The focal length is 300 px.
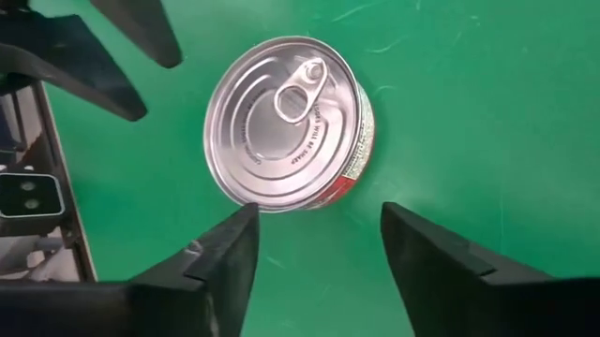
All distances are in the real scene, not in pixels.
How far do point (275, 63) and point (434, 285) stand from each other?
11.9cm

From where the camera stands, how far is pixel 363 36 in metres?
0.17

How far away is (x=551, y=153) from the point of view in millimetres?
122

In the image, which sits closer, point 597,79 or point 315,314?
point 597,79

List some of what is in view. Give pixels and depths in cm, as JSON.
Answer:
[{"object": "tin", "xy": [291, 122], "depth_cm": 13.9}]

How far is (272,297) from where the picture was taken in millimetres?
170

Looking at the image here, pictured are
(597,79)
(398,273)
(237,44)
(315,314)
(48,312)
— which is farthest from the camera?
(237,44)

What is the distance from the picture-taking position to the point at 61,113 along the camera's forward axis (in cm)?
30.1

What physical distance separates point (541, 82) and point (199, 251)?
0.15m

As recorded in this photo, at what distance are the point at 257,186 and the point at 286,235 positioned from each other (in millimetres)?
41

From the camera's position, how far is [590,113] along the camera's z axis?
0.12 metres

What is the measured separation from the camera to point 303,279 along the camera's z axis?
0.536 ft

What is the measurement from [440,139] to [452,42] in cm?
4.7

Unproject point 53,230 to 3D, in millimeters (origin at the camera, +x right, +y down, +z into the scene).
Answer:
(-216, 57, 266)

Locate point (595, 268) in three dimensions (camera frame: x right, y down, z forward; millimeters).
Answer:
(109, 38, 111)

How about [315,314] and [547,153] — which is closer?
[547,153]

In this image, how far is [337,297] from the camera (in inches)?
6.04

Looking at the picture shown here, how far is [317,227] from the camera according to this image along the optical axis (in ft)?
0.54
